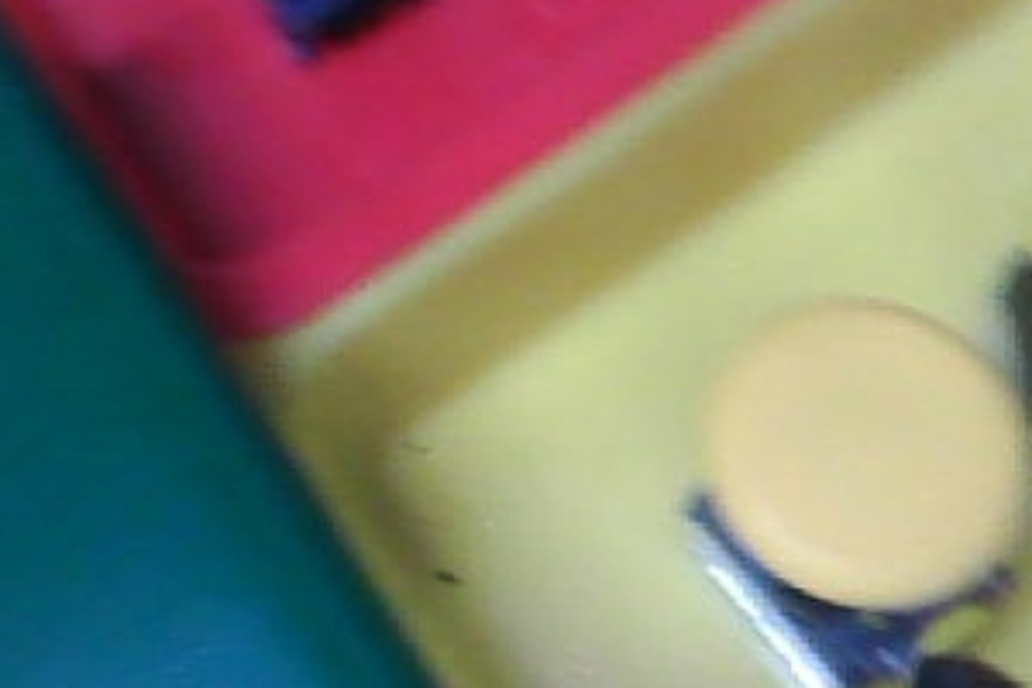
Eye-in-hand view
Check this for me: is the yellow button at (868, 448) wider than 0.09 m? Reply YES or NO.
NO
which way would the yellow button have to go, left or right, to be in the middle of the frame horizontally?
left
